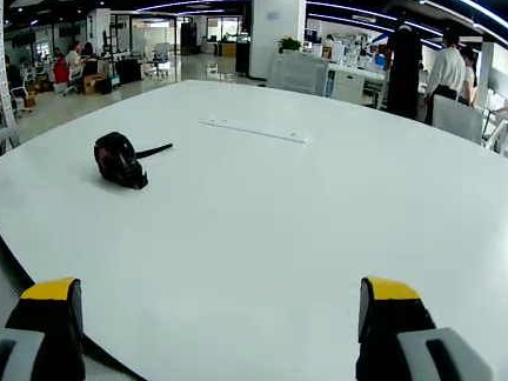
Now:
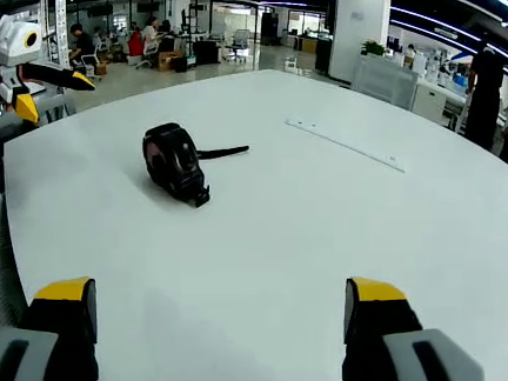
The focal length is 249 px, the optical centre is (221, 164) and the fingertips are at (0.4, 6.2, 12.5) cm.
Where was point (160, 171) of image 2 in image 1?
[109, 168]
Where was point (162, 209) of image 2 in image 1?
[115, 195]
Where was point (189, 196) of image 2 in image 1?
[133, 181]
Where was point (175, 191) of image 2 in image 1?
[123, 179]
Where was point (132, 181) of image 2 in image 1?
[87, 181]
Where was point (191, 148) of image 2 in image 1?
[130, 147]
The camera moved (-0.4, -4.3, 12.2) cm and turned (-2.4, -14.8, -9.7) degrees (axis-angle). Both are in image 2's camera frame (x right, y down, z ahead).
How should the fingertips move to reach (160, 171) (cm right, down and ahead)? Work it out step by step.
Match in image 1: (109, 168)
Lens distortion: small
With the camera's turn undone = (109, 168) rotated by (2.4, 14.8, 9.7) degrees = (181, 145)
Shift in y = 145 − 171 = -26 px
Pixels from centre = 145 − 164 = -19 px
Depth = (focal length × move down − pixels from centre × move ahead) ÷ shift = (249 × (-4.3) − (-19) × 12.2) ÷ (-26) = (-1070.7 − (-231.8)) ÷ (-26) = -838.9 ÷ (-26) = 32.3 cm
Right of the camera ≈ -8.0 cm
Down from the camera ≈ 0.8 cm
From the fingertips = (right, down, depth) − fingertips = (-8.0, 0.8, 32.3) − (0.4, 6.2, 12.5) = (-8.4, -5.4, 19.8) cm
Between the fingers? no
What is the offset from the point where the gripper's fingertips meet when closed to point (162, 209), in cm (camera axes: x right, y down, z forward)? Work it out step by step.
Match in image 1: (115, 195)
Lens distortion: small
With the camera's turn undone = (115, 195) rotated by (2.4, 14.8, 9.7) degrees = (182, 171)
Shift in y = 171 − 209 = -38 px
Pixels from centre = 171 − 164 = 7 px
Depth = (focal length × move down − pixels from centre × move ahead) ÷ shift = (249 × (-4.3) − 7 × 12.2) ÷ (-38) = (-1070.7 − 85.4) ÷ (-38) = -1156.1 ÷ (-38) = 30.4 cm
Right of the camera ≈ -7.4 cm
Down from the camera ≈ 5.7 cm
From the fingertips = (right, down, depth) − fingertips = (-7.4, 5.7, 30.4) − (0.4, 6.2, 12.5) = (-7.8, -0.5, 17.9) cm
Between the fingers? no
